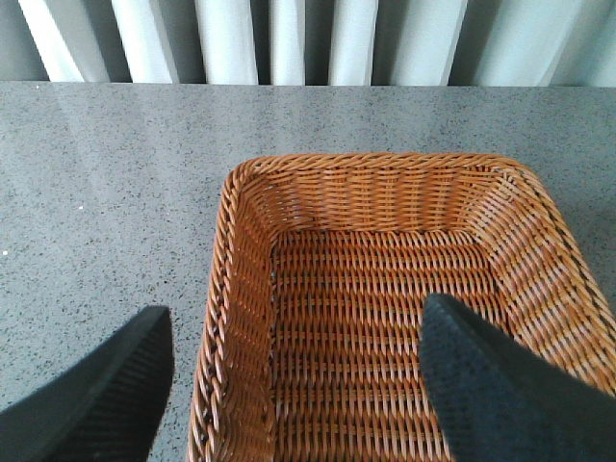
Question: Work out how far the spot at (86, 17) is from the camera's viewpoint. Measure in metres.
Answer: 0.513 m

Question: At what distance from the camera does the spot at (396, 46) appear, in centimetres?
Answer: 55.6 cm

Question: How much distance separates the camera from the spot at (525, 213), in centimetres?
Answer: 35.9 cm

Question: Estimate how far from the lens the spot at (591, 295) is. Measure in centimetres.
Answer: 29.8 cm

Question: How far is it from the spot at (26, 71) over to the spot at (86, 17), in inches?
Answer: 4.6 in

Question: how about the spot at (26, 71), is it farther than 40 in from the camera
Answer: No

